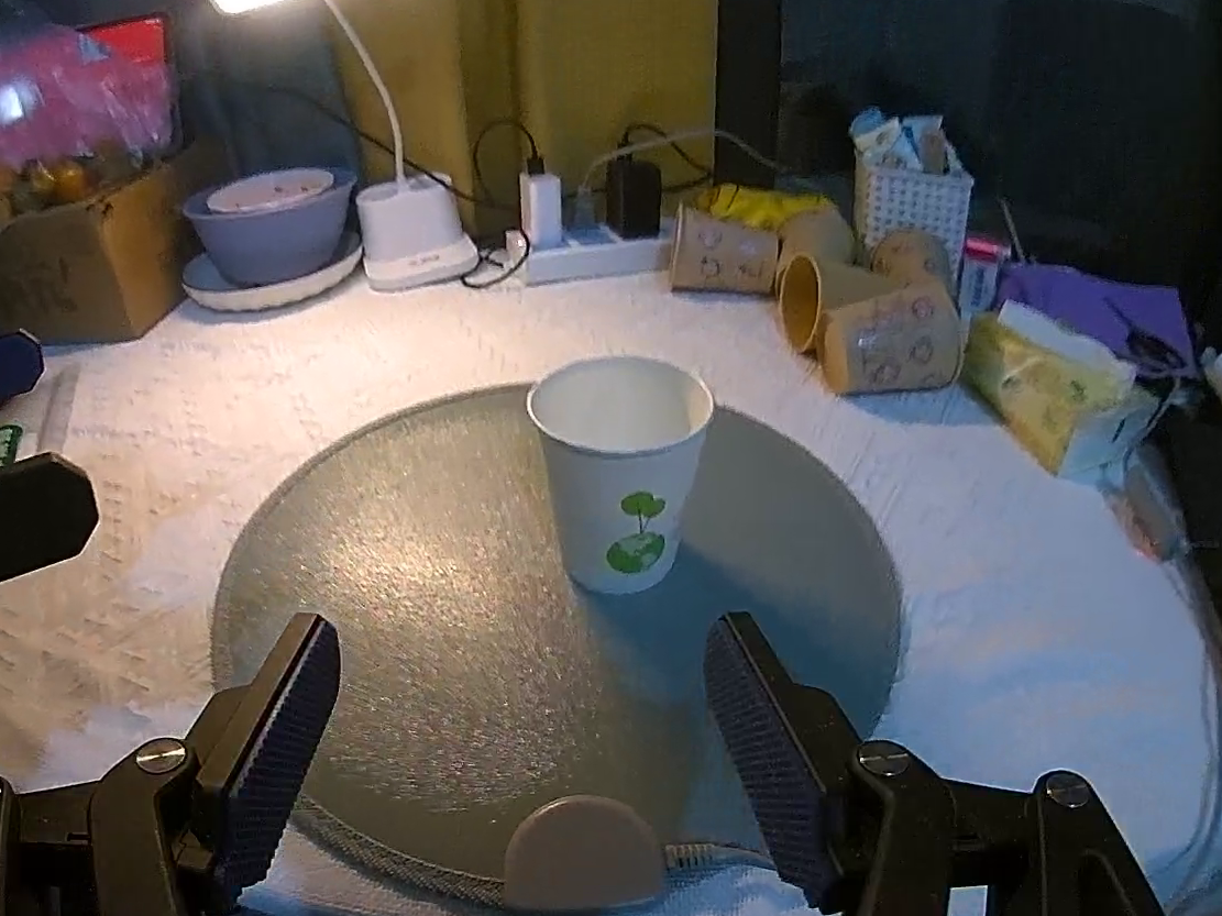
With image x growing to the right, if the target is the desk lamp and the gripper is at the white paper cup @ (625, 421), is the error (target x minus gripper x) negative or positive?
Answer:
negative
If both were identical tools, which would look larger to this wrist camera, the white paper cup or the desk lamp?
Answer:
the white paper cup
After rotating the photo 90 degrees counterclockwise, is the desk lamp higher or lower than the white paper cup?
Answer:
lower
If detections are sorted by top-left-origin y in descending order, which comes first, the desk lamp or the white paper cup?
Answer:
the white paper cup
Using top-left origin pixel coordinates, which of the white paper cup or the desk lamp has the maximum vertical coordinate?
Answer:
the white paper cup
